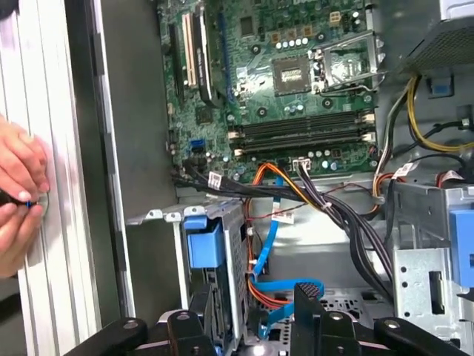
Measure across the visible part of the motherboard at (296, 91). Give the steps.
Physical size ~ 24.9 cm
Endpoints: (166, 91), (374, 91)
Size in pixels = 374 - 166 = 208 px
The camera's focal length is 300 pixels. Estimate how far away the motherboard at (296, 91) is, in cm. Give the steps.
Depth = focal length * physical size / size in pixels = 300 * 24.9 / 208 = 35.9 cm
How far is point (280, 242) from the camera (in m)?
0.373
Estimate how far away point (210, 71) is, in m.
0.294
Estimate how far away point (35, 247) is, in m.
0.458
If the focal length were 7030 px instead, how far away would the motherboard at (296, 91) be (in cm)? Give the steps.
Depth = focal length * physical size / size in pixels = 7030 * 24.9 / 208 = 841.6 cm
